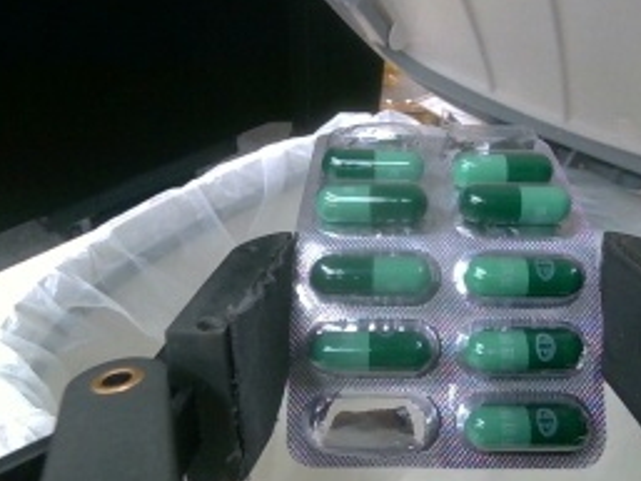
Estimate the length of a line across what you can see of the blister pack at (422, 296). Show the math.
Physical size: about 5.2 cm
Edge pixels: (295, 296), (599, 296)
Size in the image = 599 - 295 = 304 px
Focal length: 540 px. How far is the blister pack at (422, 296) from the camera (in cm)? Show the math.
Distance = focal length * physical size / size in the image = 540 * 5.2 / 304 = 9.2 cm
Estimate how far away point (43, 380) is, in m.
0.15
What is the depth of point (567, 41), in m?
0.17
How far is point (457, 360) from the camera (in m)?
0.09
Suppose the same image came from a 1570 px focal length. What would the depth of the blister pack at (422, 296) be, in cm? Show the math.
Distance = focal length * physical size / size in the image = 1570 * 5.2 / 304 = 26.9 cm
